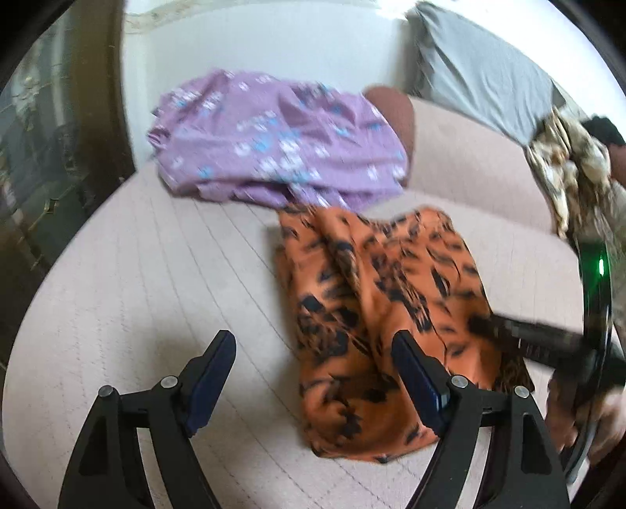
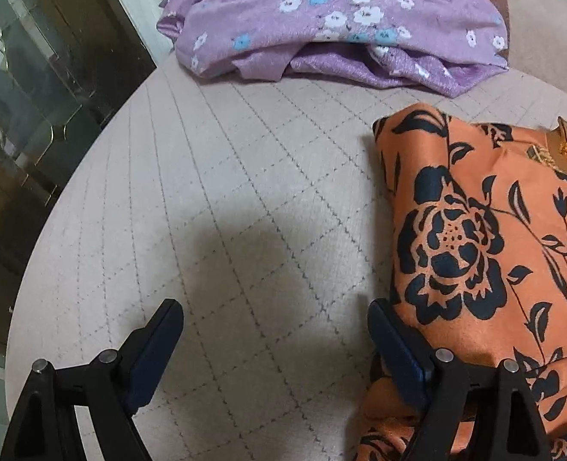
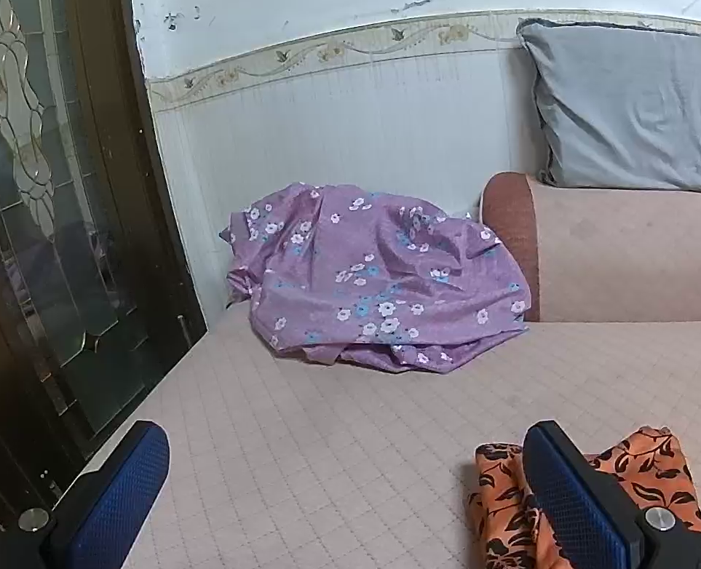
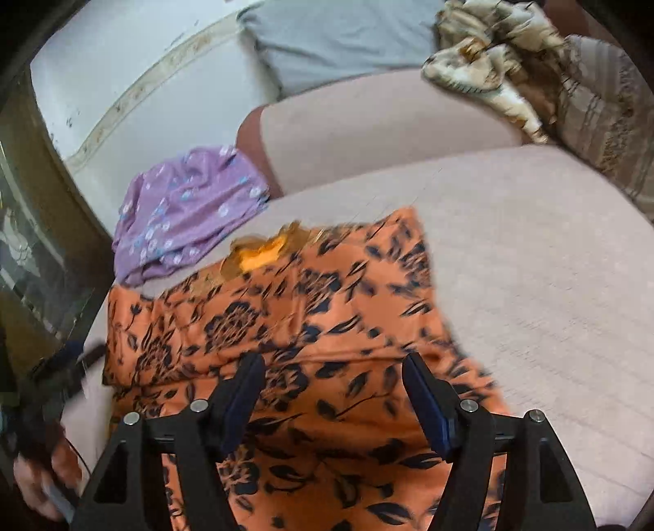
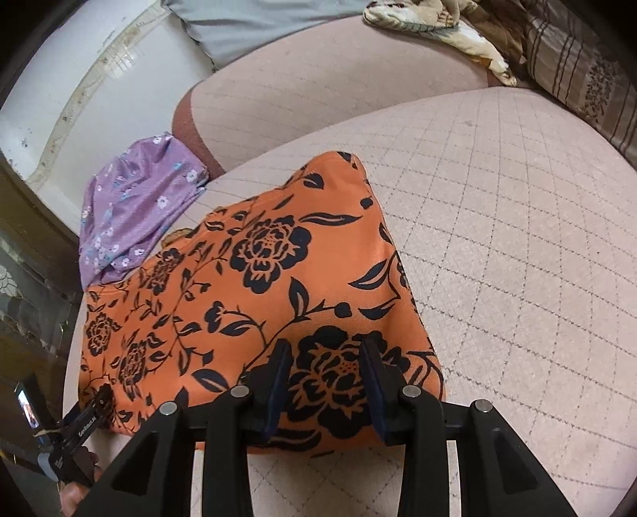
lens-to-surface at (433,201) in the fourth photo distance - 33.9 cm.
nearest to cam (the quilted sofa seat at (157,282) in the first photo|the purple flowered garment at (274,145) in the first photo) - The quilted sofa seat.
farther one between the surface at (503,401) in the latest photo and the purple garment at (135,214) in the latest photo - The purple garment at (135,214) in the latest photo.
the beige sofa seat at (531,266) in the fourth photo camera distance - 21.1 cm.
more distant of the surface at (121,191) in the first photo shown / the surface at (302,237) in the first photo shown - The surface at (121,191) in the first photo shown.
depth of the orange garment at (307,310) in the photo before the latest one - 23.7 cm.
